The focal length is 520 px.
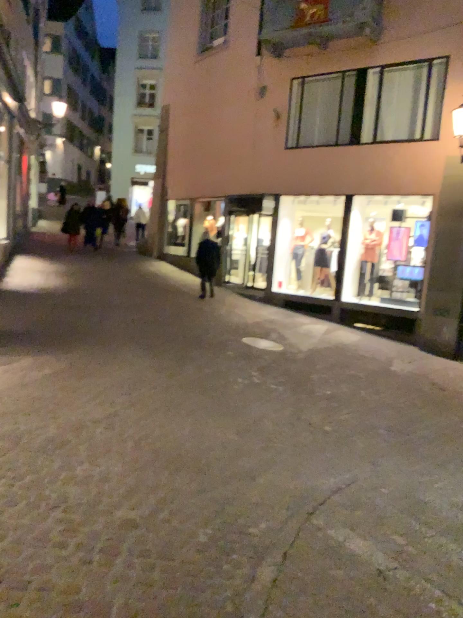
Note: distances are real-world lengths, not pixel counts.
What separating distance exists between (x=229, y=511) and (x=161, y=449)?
0.88m

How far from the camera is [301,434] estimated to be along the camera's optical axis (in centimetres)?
472

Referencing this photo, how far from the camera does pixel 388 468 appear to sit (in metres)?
4.39

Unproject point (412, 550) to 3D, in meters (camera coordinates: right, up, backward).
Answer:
(1.01, -1.38, -2.89)

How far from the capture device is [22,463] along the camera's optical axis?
3.10m

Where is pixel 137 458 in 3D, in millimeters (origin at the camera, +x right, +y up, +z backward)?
(-619, -1038, -3451)

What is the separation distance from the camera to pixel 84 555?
230cm

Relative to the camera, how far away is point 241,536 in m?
2.72

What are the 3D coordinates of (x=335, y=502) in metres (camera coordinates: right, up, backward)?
(0.69, -1.31, -3.42)

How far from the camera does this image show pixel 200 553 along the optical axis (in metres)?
2.49

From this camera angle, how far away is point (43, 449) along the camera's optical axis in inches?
132

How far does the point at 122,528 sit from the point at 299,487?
55.6 inches

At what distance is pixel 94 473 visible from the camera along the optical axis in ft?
10.3

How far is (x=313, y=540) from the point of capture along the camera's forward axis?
281 centimetres
